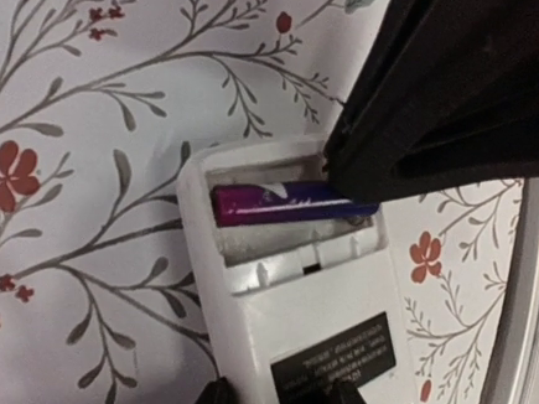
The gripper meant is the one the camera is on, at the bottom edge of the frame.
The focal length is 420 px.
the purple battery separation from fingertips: 5 centimetres
